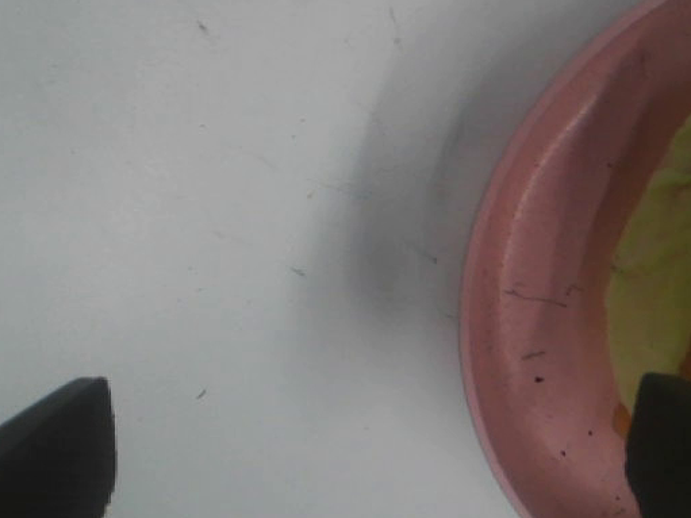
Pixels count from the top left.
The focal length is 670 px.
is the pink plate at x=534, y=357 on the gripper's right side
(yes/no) yes
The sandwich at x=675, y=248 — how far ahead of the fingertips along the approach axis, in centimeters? ~8.4 centimeters
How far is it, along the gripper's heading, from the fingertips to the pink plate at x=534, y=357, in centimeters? ~9.9 centimeters
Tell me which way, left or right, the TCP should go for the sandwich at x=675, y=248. right
